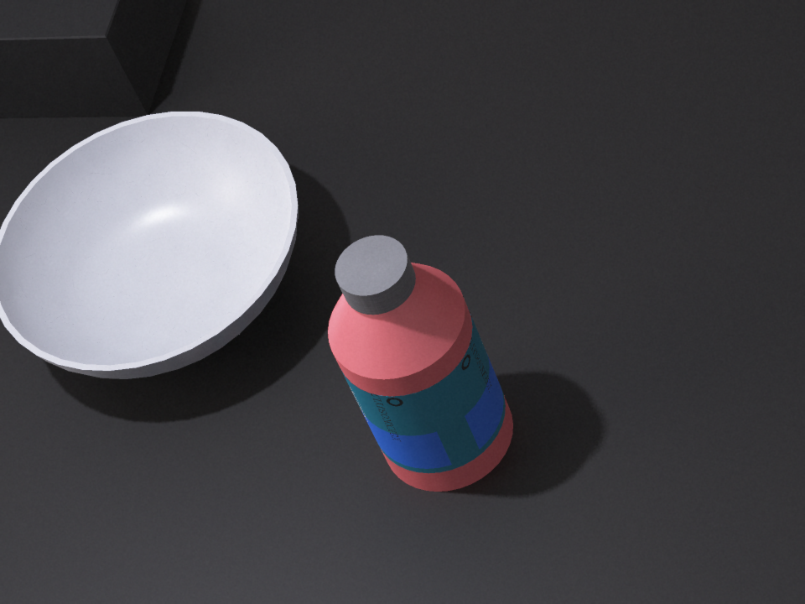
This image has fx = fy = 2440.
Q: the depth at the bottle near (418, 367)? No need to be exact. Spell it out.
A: Nine hundred eighty-one millimetres
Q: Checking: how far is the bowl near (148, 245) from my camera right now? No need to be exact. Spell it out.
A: One thousand one hundred seventy-five millimetres
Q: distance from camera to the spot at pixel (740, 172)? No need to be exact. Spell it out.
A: One thousand one hundred ten millimetres
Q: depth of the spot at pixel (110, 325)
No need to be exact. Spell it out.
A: One thousand one hundred fifty-one millimetres
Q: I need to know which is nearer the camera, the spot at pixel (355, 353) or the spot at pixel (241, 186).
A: The spot at pixel (355, 353)
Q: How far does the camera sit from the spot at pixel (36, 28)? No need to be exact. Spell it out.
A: One thousand two hundred three millimetres
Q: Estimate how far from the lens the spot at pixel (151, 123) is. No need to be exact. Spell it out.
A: One thousand one hundred seventy-one millimetres
